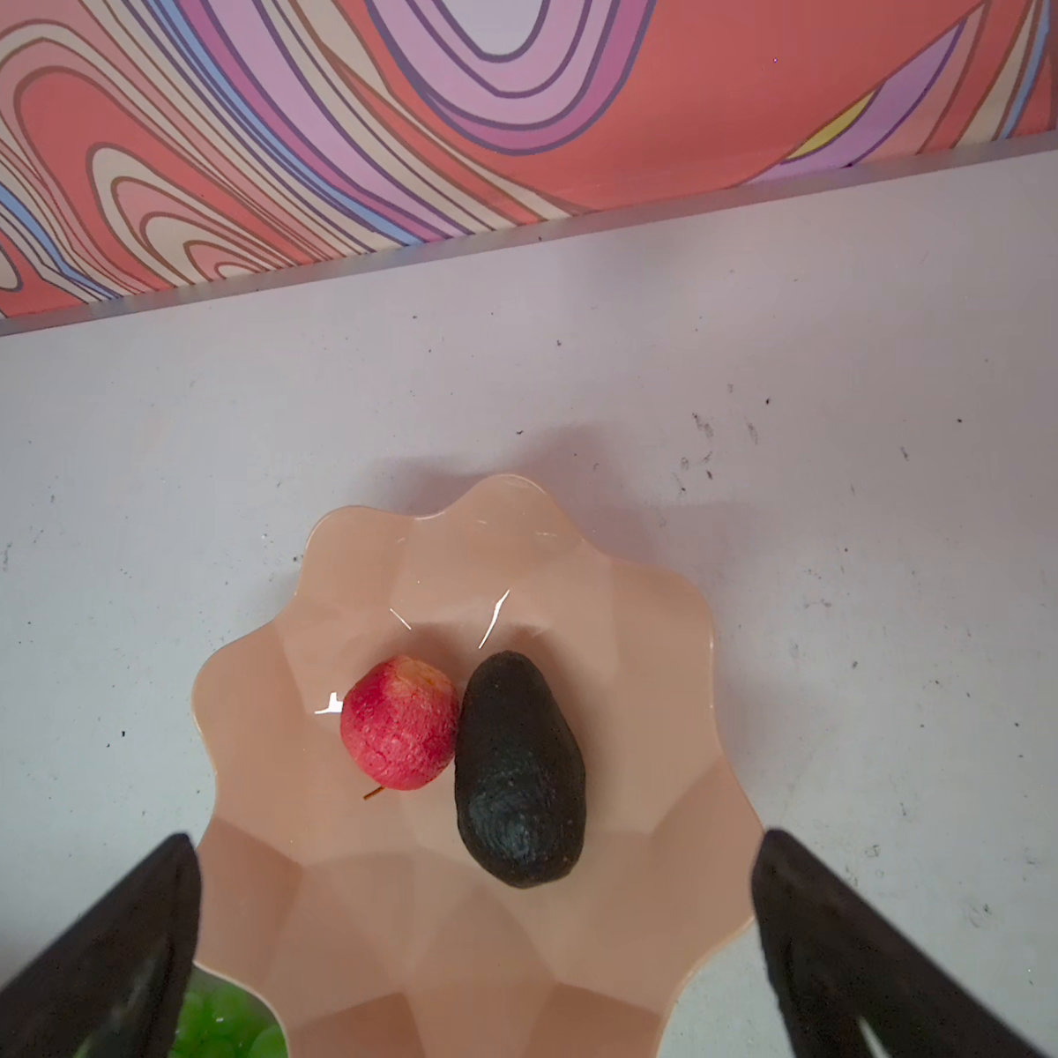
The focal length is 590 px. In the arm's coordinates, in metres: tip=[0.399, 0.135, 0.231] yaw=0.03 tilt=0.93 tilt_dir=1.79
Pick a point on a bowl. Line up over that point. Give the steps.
Bowl: pixel (398, 957)
Going straight down, the gripper lands at: (566, 837)
Offset right in the image ≈ -0.082 m
Offset up in the image ≈ -0.046 m
Image right, in the arm's axes = (cos(yaw), sin(yaw)) = (cos(0.03), sin(0.03)) = (1.000, 0.030)
Image up, in the arm's axes = (-sin(yaw), cos(yaw)) = (-0.030, 1.000)
Move = offset right × image right + offset up × image up = -0.082 × (1.000, 0.030) + (-0.046) × (-0.030, 1.000) = (-0.081, -0.048) m
Goal = tip + move = (0.399, 0.135) + (-0.081, -0.048) = (0.318, 0.087) m
Distance to move = √((-0.081)² + (-0.048)²) = 0.094 m
Already lined up (within 0.02 m)? 0.094 ≥ 0.02, so no
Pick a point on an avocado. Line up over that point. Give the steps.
Avocado: pixel (521, 806)
Going straight down, the gripper lands at: (566, 837)
Offset right in the image ≈ -0.017 m
Offset up in the image ≈ 0.011 m
Image right, in the arm's axes = (cos(yaw), sin(yaw)) = (cos(0.03), sin(0.03)) = (1.000, 0.030)
Image up, in the arm's axes = (-sin(yaw), cos(yaw)) = (-0.030, 1.000)
Move = offset right × image right + offset up × image up = -0.017 × (1.000, 0.030) + 0.011 × (-0.030, 1.000) = (-0.017, 0.010) m
Goal = tip + move = (0.399, 0.135) + (-0.017, 0.010) = (0.382, 0.145) m
Distance to move = √((-0.017)² + 0.010²) = 0.01972 m
Already lined up (within 0.02 m)? 0.01972 < 0.02, so yes
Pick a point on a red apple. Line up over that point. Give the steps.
Red apple: pixel (398, 707)
Going straight down, the gripper lands at: (566, 837)
Offset right in the image ≈ -0.072 m
Offset up in the image ≈ 0.050 m
Image right, in the arm's axes = (cos(yaw), sin(yaw)) = (cos(0.03), sin(0.03)) = (1.000, 0.030)
Image up, in the arm's axes = (-sin(yaw), cos(yaw)) = (-0.030, 1.000)
Move = offset right × image right + offset up × image up = -0.072 × (1.000, 0.030) + 0.050 × (-0.030, 1.000) = (-0.073, 0.048) m
Goal = tip + move = (0.399, 0.135) + (-0.073, 0.048) = (0.326, 0.183) m
Distance to move = √((-0.073)² + 0.048²) = 0.087 m
Already lined up (within 0.02 m)? 0.087 ≥ 0.02, so no
